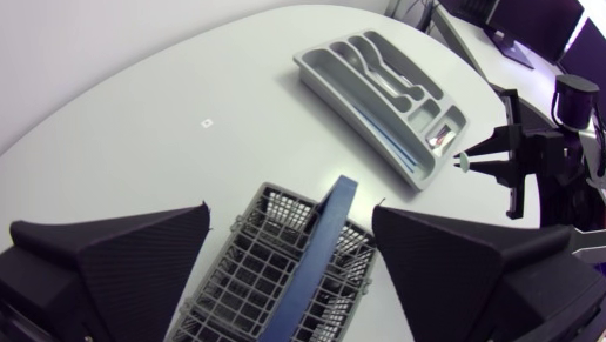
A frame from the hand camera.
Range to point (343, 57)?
Depth: 57.6 cm.
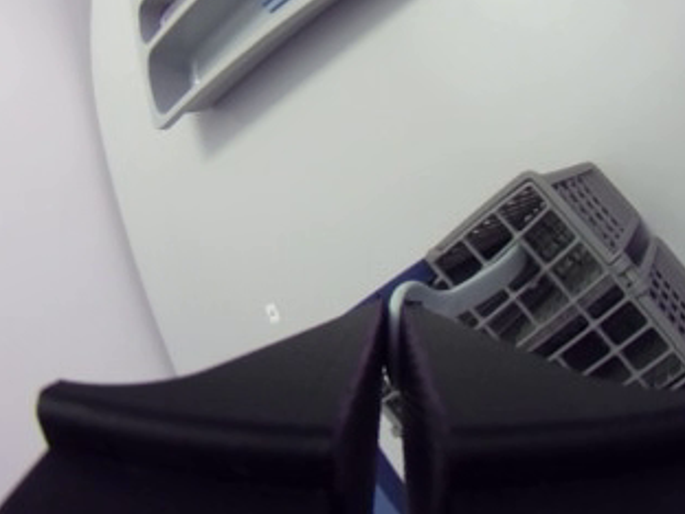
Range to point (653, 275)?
Depth: 19.9 cm.
